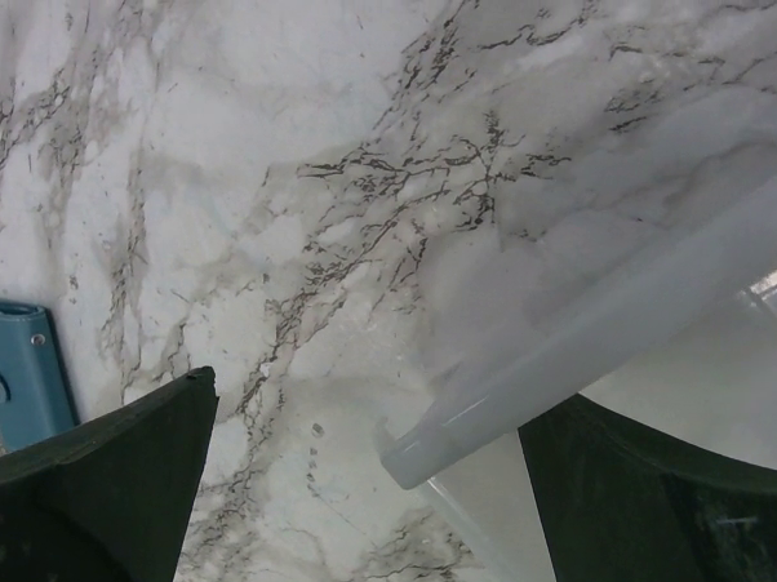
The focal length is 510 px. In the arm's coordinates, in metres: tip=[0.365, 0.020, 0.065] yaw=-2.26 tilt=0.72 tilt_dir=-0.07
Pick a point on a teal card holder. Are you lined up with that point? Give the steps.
Teal card holder: at (13, 351)
Going straight down, the gripper lands at: (429, 328)
Offset right in the image: about -0.258 m
Offset up in the image: about -0.043 m
Image right, in the arm's axes = (cos(yaw), sin(yaw)) = (cos(-2.26), sin(-2.26)) = (-0.636, -0.772)
Image up, in the arm's axes = (-sin(yaw), cos(yaw)) = (0.772, -0.636)
Move = offset right * image right + offset up * image up = -0.258 * (-0.636, -0.772) + (-0.043) * (0.772, -0.636) = (0.131, 0.227) m
Target = tip + move = (0.365, 0.020) + (0.131, 0.227) = (0.496, 0.247) m
Distance to move = sqrt(0.131^2 + 0.227^2) = 0.262 m
Lined up (within 0.02 m)? 0.262 >= 0.02, so no
